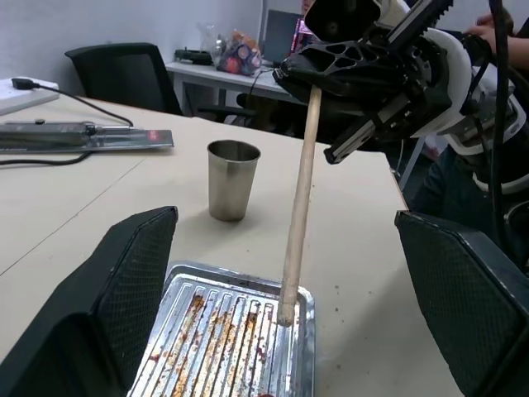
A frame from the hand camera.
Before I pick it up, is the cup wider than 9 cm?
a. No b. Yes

a. No

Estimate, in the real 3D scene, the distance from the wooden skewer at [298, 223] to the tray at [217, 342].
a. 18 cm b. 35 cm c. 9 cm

a. 18 cm

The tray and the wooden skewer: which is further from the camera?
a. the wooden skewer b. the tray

b. the tray

